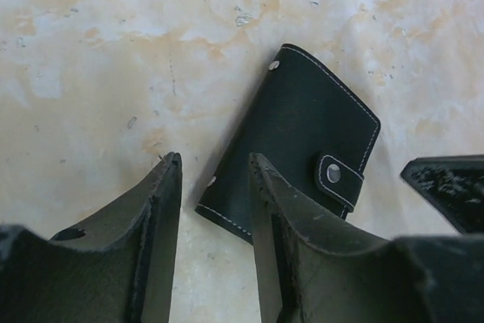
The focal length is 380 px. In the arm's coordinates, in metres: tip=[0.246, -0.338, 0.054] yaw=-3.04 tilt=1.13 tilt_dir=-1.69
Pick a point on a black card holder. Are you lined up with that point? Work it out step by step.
Black card holder: pixel (309, 124)
Spot straight below the gripper: (178, 169)
Offset right in the image ≈ 0.066 m
Offset up in the image ≈ 0.024 m
Image right, in the arm's axes = (cos(yaw), sin(yaw)) = (cos(-3.04), sin(-3.04)) = (-0.995, -0.101)
Image up, in the arm's axes = (-sin(yaw), cos(yaw)) = (0.101, -0.995)
Move = offset right × image right + offset up × image up = 0.066 × (-0.995, -0.101) + 0.024 × (0.101, -0.995) = (-0.063, -0.031) m
New position = tip + move = (0.246, -0.338) + (-0.063, -0.031) = (0.183, -0.369) m
Distance to move = √((-0.063)² + (-0.031)²) = 0.070 m
Lined up (within 0.02 m)? 0.070 ≥ 0.02, so no
